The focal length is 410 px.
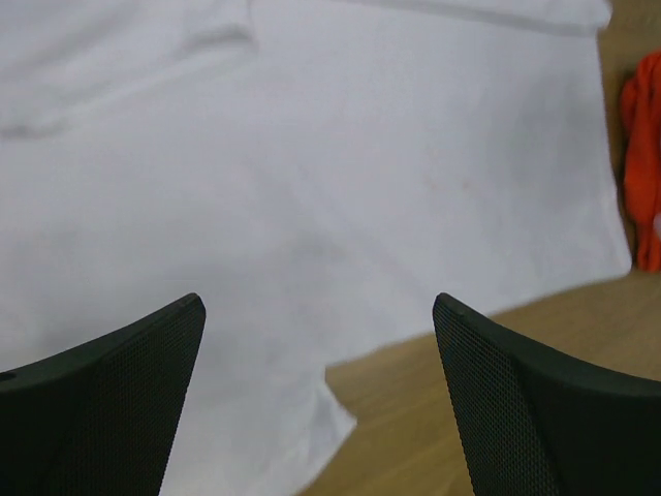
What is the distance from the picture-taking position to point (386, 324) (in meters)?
0.291

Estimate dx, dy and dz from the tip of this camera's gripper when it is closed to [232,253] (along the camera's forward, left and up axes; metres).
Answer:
(0.096, 0.054, 0.018)

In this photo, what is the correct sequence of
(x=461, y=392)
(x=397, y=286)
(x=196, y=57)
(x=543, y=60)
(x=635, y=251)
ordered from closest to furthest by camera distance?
(x=461, y=392) → (x=196, y=57) → (x=397, y=286) → (x=543, y=60) → (x=635, y=251)

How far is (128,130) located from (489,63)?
281mm

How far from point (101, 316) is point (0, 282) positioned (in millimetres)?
48

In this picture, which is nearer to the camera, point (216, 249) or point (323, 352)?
point (216, 249)

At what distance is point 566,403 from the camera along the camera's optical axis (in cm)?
6.5

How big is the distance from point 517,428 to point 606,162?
414 millimetres

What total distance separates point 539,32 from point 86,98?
14.42 inches

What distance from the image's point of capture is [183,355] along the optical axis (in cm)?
13.0

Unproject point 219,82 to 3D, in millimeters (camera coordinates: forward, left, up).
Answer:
(241, 68, 102)

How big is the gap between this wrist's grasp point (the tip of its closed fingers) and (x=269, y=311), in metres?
0.112

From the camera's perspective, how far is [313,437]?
0.267 metres

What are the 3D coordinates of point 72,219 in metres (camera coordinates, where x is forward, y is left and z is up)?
(0.210, 0.137, 0.018)

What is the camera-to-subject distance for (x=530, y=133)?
35.3 centimetres

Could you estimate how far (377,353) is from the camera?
0.288 metres

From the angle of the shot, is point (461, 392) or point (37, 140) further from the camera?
point (37, 140)

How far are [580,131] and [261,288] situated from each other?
1.112 feet

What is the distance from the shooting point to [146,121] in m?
0.225

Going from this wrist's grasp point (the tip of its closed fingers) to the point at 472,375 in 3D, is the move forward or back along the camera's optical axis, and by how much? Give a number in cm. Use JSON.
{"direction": "back", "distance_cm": 4.0}

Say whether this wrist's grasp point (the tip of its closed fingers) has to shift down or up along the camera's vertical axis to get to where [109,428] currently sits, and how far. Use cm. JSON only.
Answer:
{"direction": "down", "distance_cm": 2.0}

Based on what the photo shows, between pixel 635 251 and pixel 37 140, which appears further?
pixel 635 251

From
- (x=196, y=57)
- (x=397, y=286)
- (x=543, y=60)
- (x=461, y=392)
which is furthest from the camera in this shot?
(x=543, y=60)

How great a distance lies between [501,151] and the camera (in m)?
0.338

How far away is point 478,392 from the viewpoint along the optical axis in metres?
0.105

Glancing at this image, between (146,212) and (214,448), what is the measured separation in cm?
14.5

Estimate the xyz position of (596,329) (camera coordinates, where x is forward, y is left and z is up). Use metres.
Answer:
(0.394, -0.259, -0.075)
